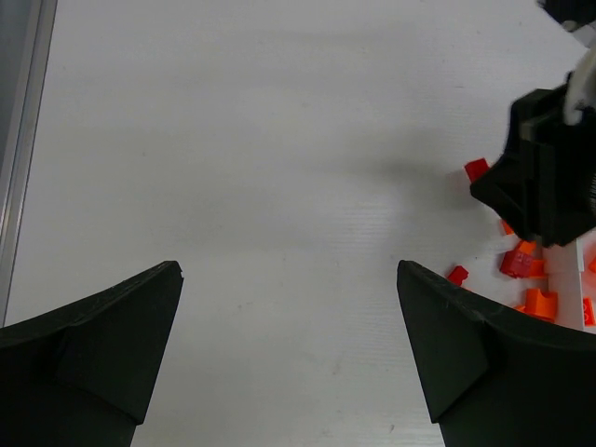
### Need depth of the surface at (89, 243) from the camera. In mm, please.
319 mm.

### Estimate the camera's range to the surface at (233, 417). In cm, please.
29.5 cm.

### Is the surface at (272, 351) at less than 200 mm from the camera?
No.

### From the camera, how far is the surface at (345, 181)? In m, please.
0.332 m.

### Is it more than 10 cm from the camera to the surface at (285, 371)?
Yes.

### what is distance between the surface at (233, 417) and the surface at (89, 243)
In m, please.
0.194 m.

